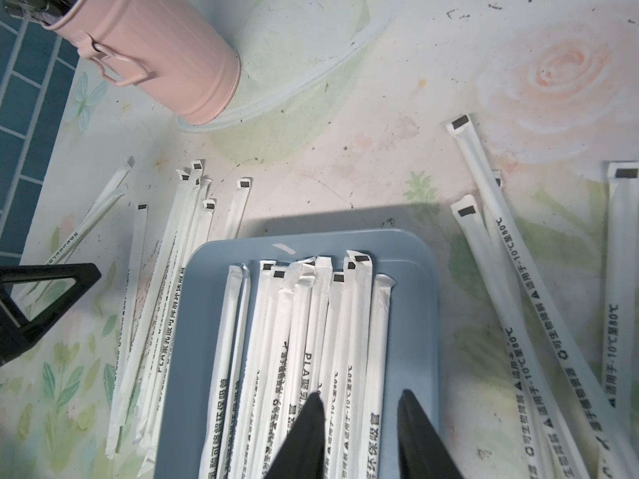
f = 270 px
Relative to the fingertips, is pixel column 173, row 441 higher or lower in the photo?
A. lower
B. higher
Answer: A. lower
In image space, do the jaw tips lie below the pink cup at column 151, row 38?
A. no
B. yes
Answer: B. yes
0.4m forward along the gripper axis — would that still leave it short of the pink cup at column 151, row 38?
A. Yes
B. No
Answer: B. No
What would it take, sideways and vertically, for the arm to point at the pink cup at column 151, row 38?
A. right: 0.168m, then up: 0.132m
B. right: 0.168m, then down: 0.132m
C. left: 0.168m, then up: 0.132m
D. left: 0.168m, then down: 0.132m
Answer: C. left: 0.168m, then up: 0.132m
